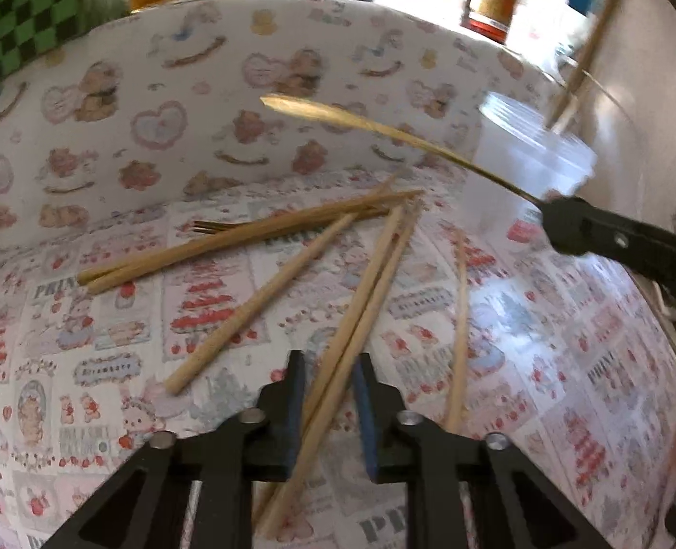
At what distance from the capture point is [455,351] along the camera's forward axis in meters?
0.14

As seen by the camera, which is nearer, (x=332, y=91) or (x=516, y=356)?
(x=516, y=356)

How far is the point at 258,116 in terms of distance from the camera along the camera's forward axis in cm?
17.6

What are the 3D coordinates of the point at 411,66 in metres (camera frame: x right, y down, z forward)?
(0.059, -0.165, 0.186)

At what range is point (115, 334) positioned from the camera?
0.12m

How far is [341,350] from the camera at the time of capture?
0.439ft

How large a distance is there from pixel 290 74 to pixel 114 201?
15.4 centimetres

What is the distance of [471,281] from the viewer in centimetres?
18.2

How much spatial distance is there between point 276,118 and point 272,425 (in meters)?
0.19

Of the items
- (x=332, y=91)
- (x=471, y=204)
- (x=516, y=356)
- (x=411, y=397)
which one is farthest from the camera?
(x=471, y=204)

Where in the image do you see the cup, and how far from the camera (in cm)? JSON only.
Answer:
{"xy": [520, 171], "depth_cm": 16.1}

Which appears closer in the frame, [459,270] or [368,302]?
[368,302]

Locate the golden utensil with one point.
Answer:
[328,111]

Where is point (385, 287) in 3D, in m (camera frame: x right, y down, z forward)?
(0.026, 0.007, 0.164)

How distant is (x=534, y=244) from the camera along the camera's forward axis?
0.23m

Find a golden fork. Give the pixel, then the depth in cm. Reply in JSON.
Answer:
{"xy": [206, 226], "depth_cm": 17.8}

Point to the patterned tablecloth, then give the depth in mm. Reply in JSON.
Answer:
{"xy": [88, 349], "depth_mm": 112}

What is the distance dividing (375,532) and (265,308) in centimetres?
11.9

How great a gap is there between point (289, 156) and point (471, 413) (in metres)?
0.21

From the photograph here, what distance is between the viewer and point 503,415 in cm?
12.2

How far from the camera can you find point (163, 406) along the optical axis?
10.5 cm
